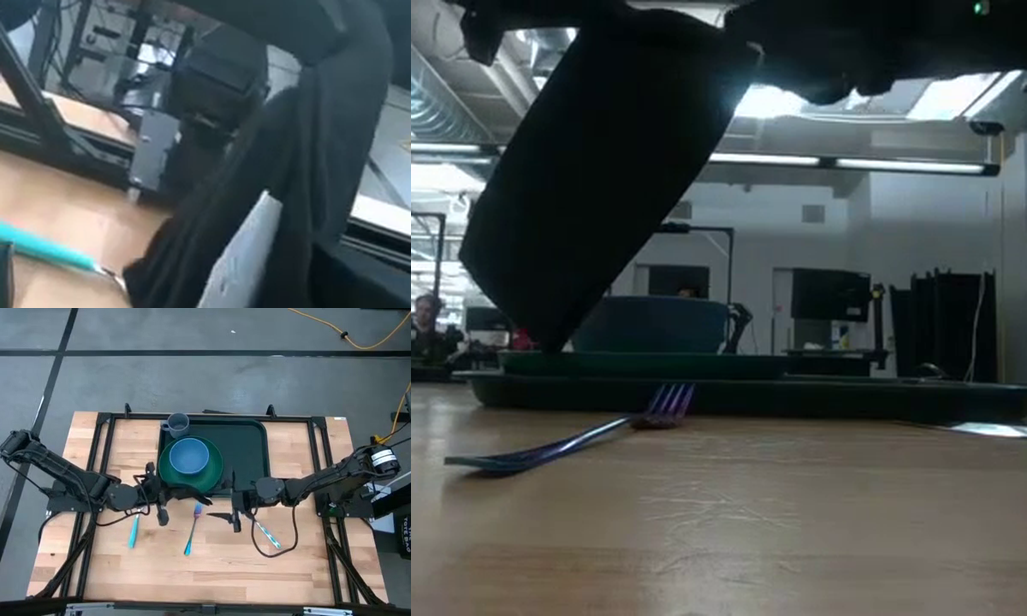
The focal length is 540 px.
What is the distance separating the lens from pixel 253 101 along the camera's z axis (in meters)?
0.510

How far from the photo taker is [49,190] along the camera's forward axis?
50.1 cm

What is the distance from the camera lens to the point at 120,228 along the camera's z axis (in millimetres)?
491

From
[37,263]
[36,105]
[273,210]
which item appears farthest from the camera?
[36,105]

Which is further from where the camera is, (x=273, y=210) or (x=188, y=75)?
(x=188, y=75)

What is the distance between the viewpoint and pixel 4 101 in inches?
23.23

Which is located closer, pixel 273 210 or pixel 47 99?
pixel 273 210

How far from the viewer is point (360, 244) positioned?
2.012 ft

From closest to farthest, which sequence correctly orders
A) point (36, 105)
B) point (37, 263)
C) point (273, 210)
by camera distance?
point (273, 210)
point (37, 263)
point (36, 105)

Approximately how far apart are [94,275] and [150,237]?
0.090m

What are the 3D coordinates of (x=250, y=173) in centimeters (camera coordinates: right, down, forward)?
(1.0, 0.5, 12.6)

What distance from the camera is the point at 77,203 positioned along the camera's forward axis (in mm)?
499

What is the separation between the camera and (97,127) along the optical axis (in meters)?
0.639

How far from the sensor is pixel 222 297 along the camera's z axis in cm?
11.8

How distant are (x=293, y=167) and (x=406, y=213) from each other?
686 mm

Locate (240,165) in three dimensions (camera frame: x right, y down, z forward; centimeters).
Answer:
(0.7, 0.3, 12.8)

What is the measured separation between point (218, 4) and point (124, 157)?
408 mm

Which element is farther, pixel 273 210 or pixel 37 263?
pixel 37 263

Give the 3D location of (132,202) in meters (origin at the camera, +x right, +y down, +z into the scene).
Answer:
(-0.075, 0.048, 0.539)

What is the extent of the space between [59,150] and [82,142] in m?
0.025

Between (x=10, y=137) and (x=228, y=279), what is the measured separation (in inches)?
18.17

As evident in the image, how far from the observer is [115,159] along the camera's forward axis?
0.557m
